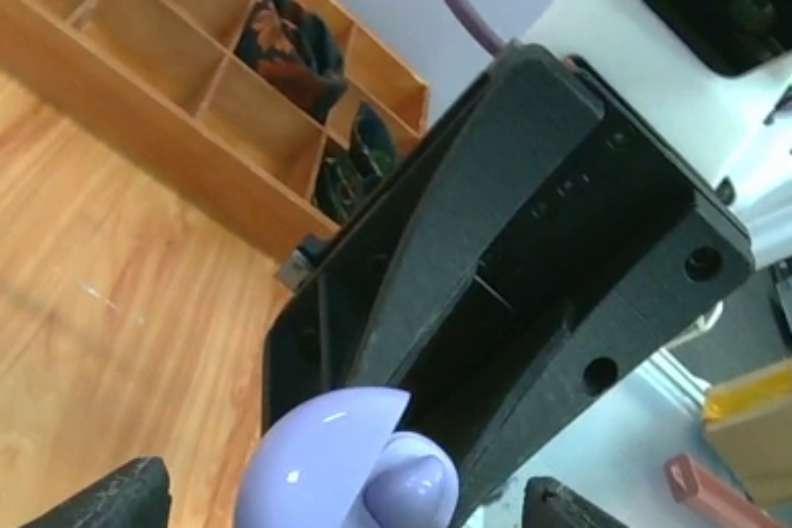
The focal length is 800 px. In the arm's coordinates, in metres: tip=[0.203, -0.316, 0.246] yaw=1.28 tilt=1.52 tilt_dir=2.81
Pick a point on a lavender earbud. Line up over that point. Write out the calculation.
Lavender earbud: pixel (344, 506)
Where the gripper would land: (338, 478)
Error right in the image: about -0.010 m
Error up in the image: about -0.015 m
Image right, in the arm's axes = (cos(yaw), sin(yaw)) = (cos(1.28), sin(1.28)) = (0.287, 0.958)
Image up, in the arm's axes = (-sin(yaw), cos(yaw)) = (-0.958, 0.287)
Move = error right * image right + error up * image up = -0.010 * (0.287, 0.958) + (-0.015) * (-0.958, 0.287) = (0.011, -0.014) m
New position = tip + move = (0.203, -0.316) + (0.011, -0.014) = (0.214, -0.330) m
Distance to move = sqrt(0.011^2 + (-0.014)^2) = 0.018 m
Lined up before the move (within 0.02 m)? 0.018 < 0.02, so yes
